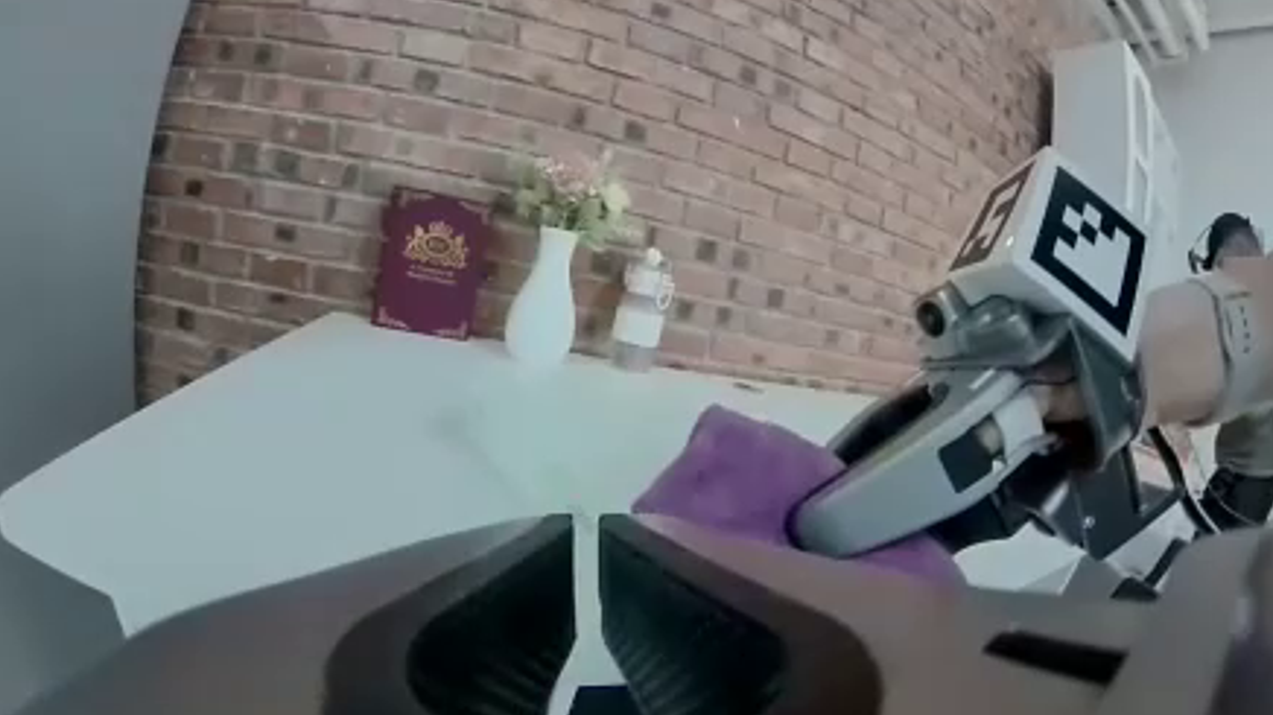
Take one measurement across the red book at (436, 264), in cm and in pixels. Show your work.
Actual size ≈ 16.1 cm
Endpoints: (381, 255), (482, 272)
Size in pixels = √((482 - 381)² + (272 - 255)²) = 102 px
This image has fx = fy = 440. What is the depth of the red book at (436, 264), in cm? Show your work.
Distance from the camera = focal length · actual size / size in pixels = 440 · 16.1 / 102 = 69.5 cm
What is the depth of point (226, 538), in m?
0.18
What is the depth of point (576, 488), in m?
0.33
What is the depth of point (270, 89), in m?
0.61
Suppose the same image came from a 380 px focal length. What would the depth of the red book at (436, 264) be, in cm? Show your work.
Distance from the camera = focal length · actual size / size in pixels = 380 · 16.1 / 102 = 60.0 cm
